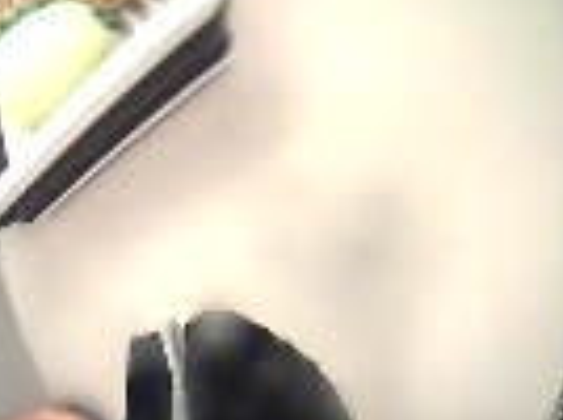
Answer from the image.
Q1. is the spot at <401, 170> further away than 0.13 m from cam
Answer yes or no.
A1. Yes

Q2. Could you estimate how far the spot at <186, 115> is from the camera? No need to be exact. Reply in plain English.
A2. Around 0.30 m.

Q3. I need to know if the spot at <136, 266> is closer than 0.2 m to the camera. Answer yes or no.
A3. No

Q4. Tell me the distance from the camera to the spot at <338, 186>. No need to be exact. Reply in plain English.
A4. 0.26 m from the camera.

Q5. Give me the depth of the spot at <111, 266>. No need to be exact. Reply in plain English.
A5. Somewhere near 0.30 m.

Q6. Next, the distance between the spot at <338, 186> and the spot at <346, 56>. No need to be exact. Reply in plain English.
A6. ~0.10 m

